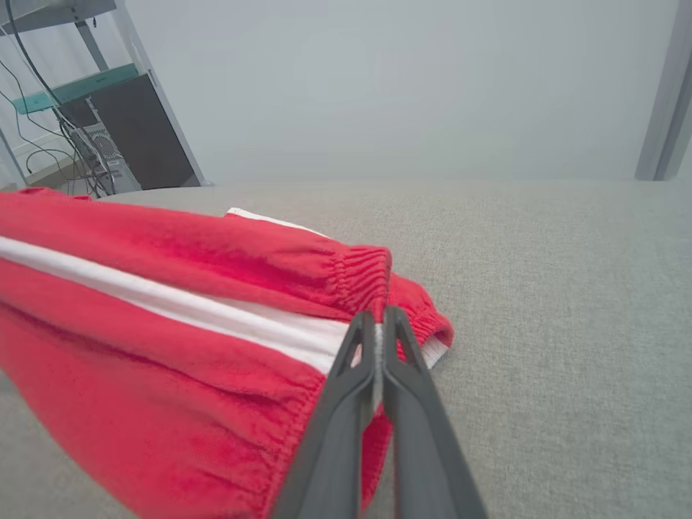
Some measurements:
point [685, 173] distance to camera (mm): 517
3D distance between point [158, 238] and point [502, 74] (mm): 562
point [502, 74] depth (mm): 533
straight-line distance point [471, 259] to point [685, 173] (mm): 533
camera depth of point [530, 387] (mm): 177
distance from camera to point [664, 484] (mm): 134
